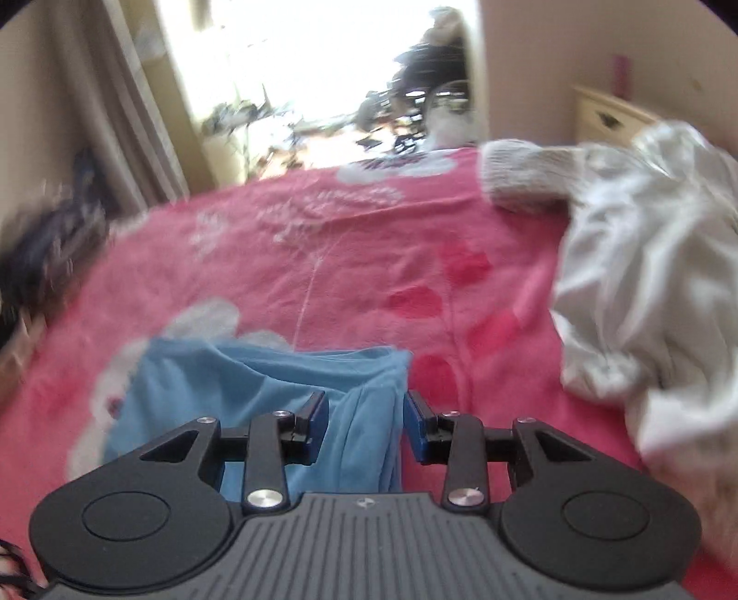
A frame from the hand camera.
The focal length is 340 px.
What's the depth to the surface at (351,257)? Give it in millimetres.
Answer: Roughly 360 millimetres.
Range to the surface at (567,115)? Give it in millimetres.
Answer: Roughly 1081 millimetres.
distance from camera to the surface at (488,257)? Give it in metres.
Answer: Roughly 0.327 metres.
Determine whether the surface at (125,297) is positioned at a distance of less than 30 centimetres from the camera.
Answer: No.
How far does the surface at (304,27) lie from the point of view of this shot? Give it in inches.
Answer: Roughly 78.9 inches.
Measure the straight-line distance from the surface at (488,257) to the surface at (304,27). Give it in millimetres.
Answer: Roughly 2906 millimetres.
